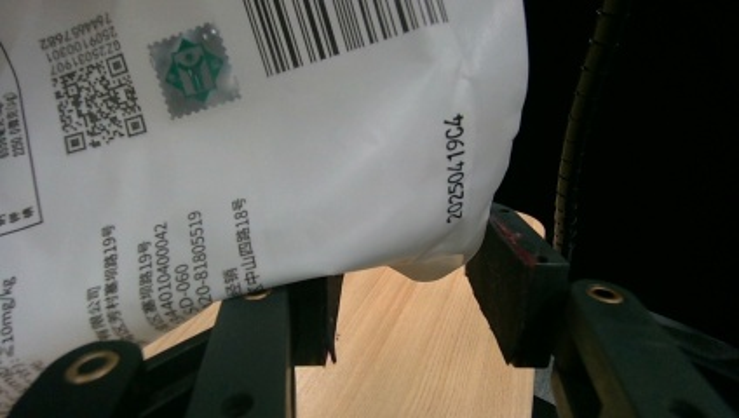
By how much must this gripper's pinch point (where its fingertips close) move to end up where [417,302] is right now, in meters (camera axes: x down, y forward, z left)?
(0.060, 0.160, -0.025)

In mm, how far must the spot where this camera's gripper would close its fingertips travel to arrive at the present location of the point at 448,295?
187

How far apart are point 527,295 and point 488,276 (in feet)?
0.052

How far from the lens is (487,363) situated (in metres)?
0.234

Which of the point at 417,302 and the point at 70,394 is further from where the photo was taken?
the point at 417,302

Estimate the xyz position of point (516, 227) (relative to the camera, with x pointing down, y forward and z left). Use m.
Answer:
(0.004, 0.086, -0.033)

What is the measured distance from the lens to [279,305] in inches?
2.62

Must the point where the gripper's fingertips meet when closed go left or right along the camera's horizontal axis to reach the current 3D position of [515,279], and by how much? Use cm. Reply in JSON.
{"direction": "right", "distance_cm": 2.0}

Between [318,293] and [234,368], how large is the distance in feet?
0.077

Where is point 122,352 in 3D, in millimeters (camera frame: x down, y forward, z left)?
(22, 57, 38)

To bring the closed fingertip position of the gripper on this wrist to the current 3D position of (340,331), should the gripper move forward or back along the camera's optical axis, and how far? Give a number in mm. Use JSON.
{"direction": "forward", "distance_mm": 129}

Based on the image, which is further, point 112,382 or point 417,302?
point 417,302

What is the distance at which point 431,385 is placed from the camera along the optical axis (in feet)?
0.711

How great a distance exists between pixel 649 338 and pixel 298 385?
187 mm

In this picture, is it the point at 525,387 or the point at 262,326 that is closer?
the point at 262,326

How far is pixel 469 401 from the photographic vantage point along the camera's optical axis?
211 mm

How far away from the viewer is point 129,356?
57mm

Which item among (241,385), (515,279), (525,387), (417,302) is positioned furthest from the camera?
(417,302)

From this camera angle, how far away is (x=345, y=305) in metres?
0.263

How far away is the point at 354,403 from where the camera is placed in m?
0.202

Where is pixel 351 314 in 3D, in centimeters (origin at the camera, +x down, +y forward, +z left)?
(7.1, 25.6, 1.3)

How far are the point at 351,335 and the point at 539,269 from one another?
0.189 meters

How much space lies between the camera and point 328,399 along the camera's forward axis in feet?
0.662

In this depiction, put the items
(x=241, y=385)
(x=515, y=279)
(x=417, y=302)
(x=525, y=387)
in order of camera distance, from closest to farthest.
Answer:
(x=241, y=385)
(x=515, y=279)
(x=525, y=387)
(x=417, y=302)

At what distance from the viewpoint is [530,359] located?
77 mm
